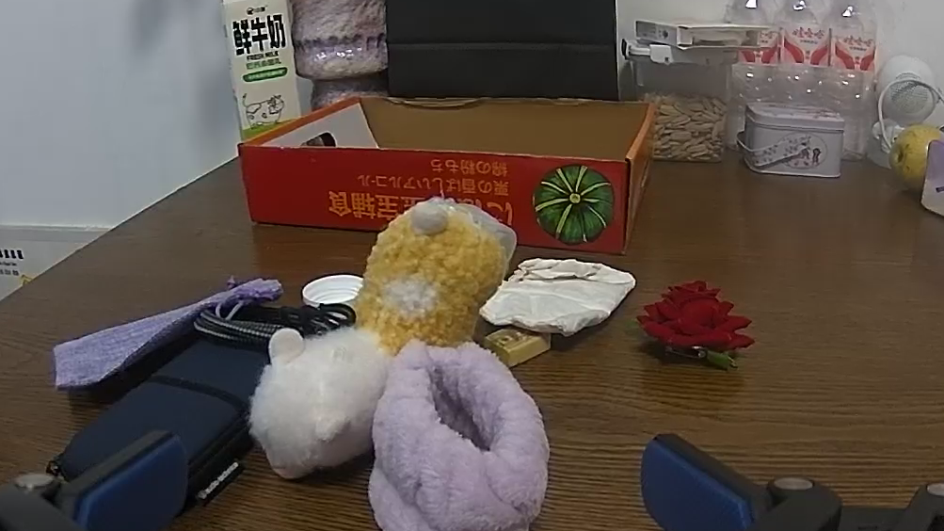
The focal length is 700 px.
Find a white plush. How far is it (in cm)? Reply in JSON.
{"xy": [317, 392], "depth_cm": 26.3}
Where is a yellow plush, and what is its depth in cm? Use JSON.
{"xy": [438, 264], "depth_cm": 28.4}
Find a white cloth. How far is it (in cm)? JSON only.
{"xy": [547, 294], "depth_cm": 39.7}
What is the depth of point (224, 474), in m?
0.288
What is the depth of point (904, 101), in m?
0.623
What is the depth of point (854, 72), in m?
0.646
